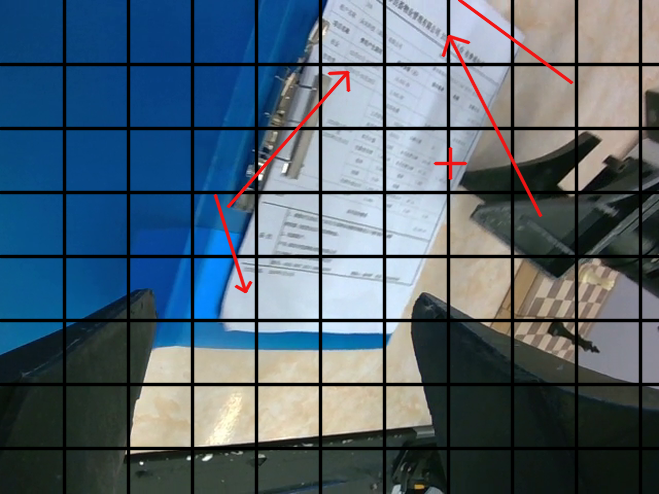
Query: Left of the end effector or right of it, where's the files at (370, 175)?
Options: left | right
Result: right
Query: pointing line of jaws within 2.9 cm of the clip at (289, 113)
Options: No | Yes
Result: No
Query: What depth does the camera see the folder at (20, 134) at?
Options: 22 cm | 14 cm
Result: 22 cm
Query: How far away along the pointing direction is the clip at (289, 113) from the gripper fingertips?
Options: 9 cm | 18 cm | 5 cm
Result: 18 cm
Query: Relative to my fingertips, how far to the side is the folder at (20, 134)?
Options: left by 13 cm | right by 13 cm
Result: left by 13 cm
